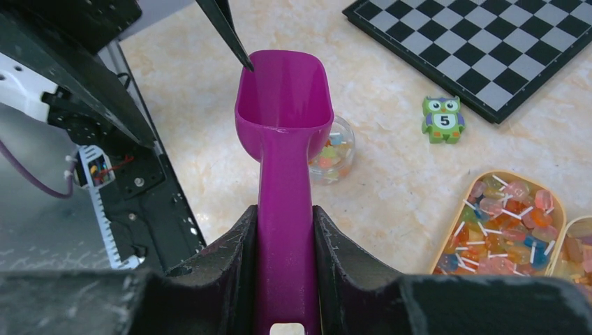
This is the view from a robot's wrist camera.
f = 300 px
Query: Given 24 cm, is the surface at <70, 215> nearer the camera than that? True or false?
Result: False
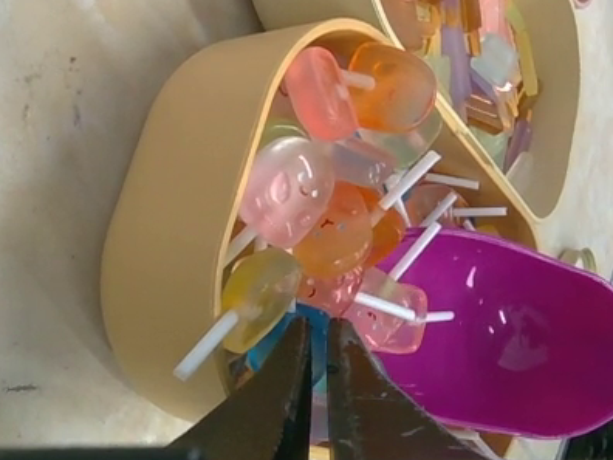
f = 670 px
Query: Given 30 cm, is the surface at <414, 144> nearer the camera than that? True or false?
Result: True
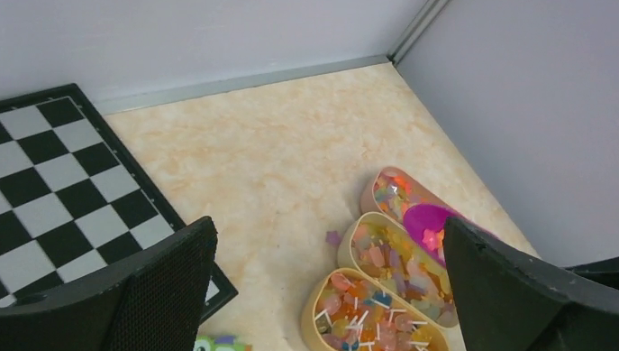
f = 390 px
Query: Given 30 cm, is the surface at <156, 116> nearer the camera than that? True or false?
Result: False
